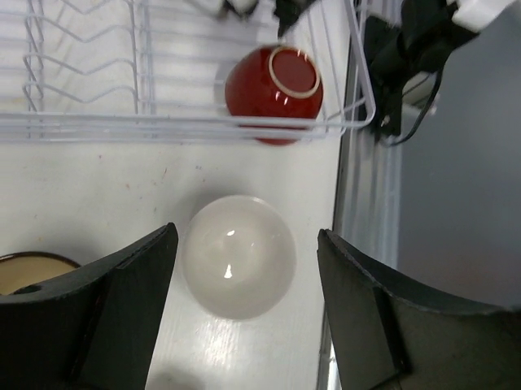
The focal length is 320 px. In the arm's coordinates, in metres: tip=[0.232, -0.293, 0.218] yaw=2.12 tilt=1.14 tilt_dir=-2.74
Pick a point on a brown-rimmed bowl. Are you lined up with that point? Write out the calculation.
Brown-rimmed bowl: at (28, 272)
Going straight down, the gripper lands at: (196, 256)
Gap right in the picture ≈ -0.142 m
Gap up in the picture ≈ -0.019 m
Picture right, in the arm's axes = (cos(yaw), sin(yaw)) = (cos(2.12), sin(2.12)) = (-0.522, 0.853)
Picture up, in the arm's axes = (-sin(yaw), cos(yaw)) = (-0.853, -0.522)
Move = gap right · picture right + gap up · picture up = -0.142 · (-0.522, 0.853) + (-0.019) · (-0.853, -0.522) = (0.090, -0.111) m
New position = tip + move = (0.232, -0.293) + (0.090, -0.111) = (0.322, -0.404) m
Length of the move = √(0.090² + (-0.111)²) = 0.143 m
Lined up (within 0.02 m)? 0.143 ≥ 0.02, so no
